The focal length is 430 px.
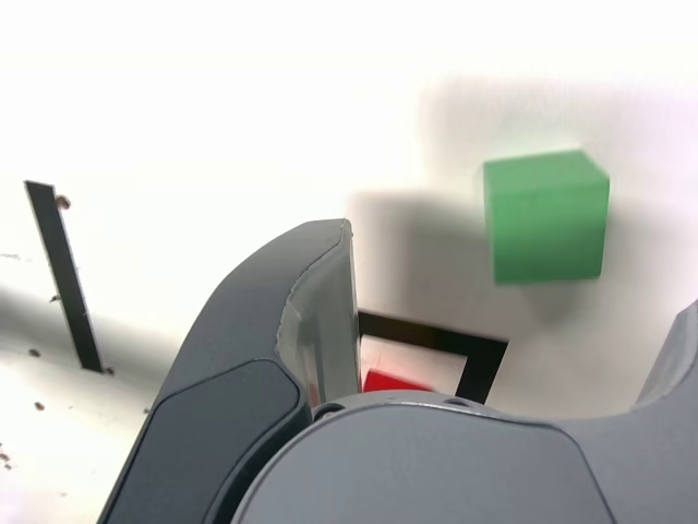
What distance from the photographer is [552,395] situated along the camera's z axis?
24.3 cm

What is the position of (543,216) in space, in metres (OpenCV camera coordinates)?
(0.074, -0.017, 0.159)

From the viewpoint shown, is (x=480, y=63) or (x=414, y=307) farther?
(x=414, y=307)

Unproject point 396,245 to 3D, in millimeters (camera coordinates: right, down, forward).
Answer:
(26, -9, 218)

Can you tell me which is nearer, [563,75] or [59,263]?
[563,75]

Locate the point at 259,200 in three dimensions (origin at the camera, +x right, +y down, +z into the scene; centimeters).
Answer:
(-4.5, -3.2, 22.1)

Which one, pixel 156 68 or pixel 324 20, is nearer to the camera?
pixel 324 20

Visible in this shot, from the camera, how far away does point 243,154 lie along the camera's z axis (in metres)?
0.211

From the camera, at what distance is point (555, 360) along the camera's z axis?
0.231 metres

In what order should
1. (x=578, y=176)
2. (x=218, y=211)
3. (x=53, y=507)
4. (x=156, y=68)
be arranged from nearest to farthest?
(x=578, y=176) → (x=156, y=68) → (x=218, y=211) → (x=53, y=507)

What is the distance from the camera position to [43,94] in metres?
0.218

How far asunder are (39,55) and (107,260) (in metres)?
0.115

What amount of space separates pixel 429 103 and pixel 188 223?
5.64 inches

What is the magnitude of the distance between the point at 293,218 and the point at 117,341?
0.567ft

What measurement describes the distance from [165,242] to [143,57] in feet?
0.324

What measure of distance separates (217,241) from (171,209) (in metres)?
0.031

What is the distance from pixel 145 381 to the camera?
31.3 cm

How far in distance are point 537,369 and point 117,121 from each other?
261 millimetres

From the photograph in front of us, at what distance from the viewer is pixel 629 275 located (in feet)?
0.655

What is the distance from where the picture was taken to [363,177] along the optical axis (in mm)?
204

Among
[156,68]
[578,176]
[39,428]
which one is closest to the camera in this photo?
[578,176]

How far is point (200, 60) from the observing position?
19.3 cm

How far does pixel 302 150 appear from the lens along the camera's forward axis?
0.204 meters
